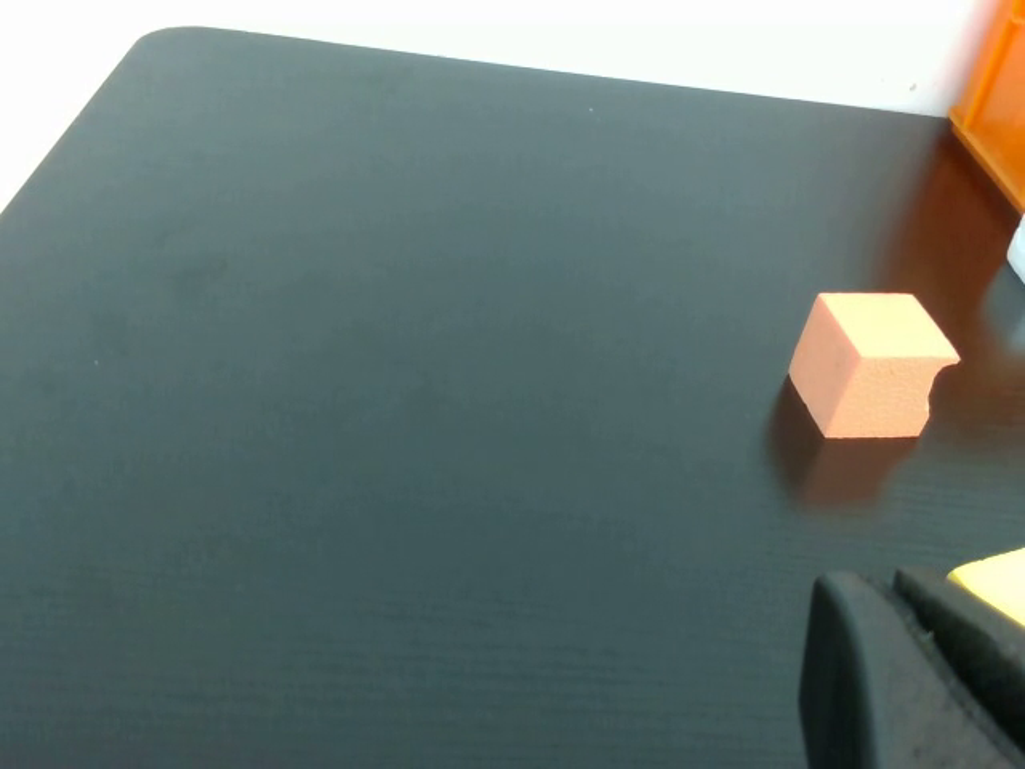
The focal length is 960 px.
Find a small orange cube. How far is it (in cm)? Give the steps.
Pixel: (870, 362)
Endpoints: (790, 366), (948, 366)
Size in pixels = 948 - 790 = 158 px
Real size ≈ 5.5 cm
Distance from the camera = focal length * real size / size in pixels = 960 * 5.5 / 158 = 33.4 cm
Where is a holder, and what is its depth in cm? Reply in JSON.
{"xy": [996, 106], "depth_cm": 53.3}
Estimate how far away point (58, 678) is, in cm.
24.3
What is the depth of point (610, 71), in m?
0.578
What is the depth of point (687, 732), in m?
0.251
